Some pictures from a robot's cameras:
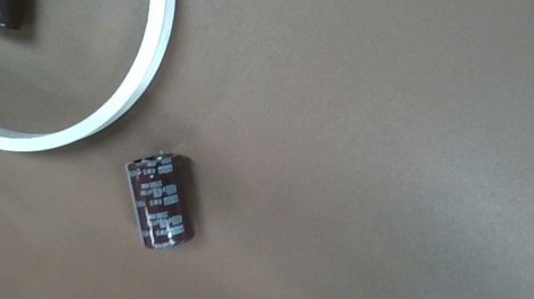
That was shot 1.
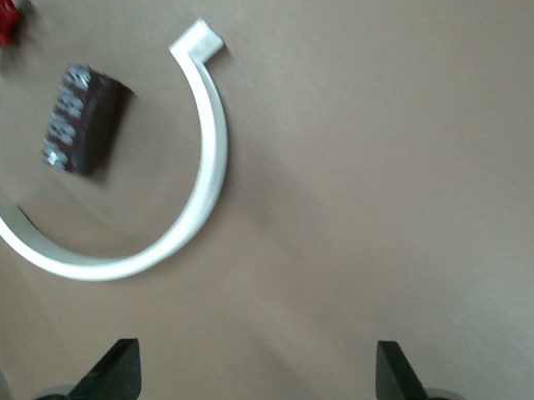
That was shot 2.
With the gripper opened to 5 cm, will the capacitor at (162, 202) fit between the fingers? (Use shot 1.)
yes
